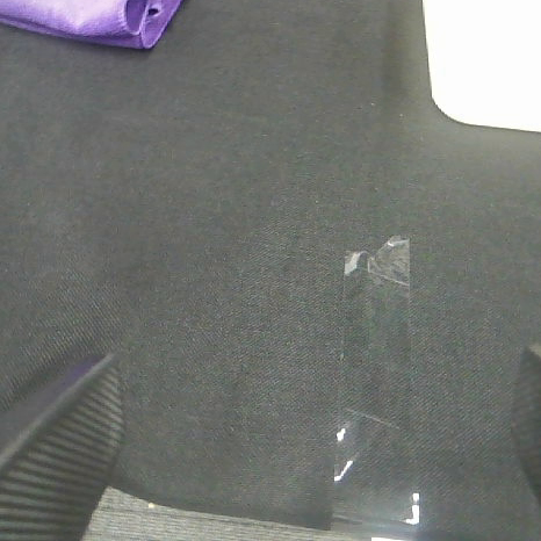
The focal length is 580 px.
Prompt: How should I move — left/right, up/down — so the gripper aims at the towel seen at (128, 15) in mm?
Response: Left by 145 millimeters / up by 75 millimeters.

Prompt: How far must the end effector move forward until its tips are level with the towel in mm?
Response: Roughly 415 millimeters.

